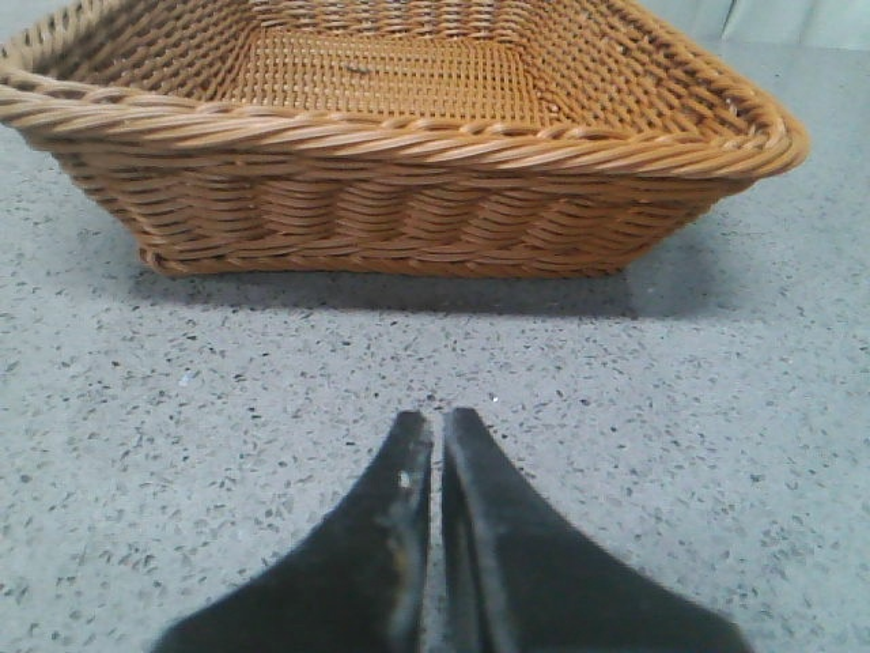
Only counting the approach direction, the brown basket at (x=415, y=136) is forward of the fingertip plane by 7.8 cm.
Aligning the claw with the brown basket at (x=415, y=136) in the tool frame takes 0.4 cm to the left and 5.1 cm up.
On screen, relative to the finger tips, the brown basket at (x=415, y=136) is higher.
